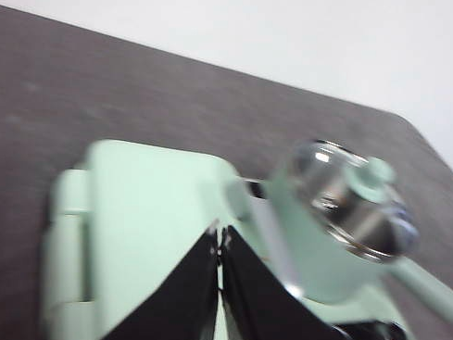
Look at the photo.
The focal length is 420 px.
Query: Report fingertip-to-flat rectangular mint-green griddle cover seen at (148, 222) range. (in inches)
Result: 9.8
